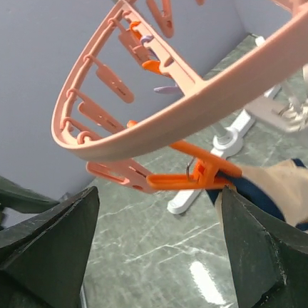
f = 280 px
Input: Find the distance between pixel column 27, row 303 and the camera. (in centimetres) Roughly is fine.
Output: About 8 centimetres.
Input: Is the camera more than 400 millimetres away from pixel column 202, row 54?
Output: Yes
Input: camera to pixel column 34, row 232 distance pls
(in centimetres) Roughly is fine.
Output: Around 9 centimetres.
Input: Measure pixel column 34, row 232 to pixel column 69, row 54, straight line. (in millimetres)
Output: 647 millimetres or so.
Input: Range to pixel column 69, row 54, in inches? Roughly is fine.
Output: Somewhere near 26 inches.
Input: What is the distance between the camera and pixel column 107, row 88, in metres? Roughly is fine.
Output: Depth: 0.73 metres.
